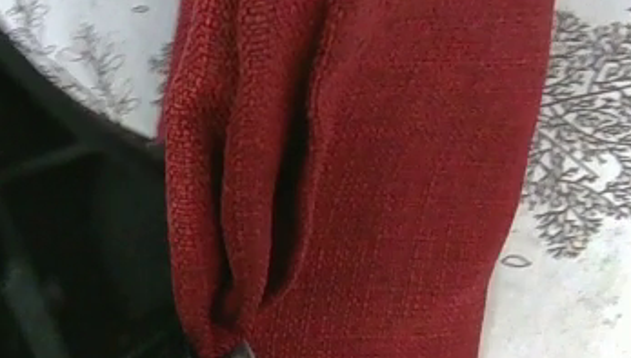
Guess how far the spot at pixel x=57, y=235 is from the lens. 126mm
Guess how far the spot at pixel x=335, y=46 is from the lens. 124mm
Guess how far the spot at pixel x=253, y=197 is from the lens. 125mm
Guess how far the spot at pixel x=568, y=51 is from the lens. 176mm
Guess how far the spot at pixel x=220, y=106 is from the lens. 122mm
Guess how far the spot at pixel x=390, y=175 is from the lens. 138mm
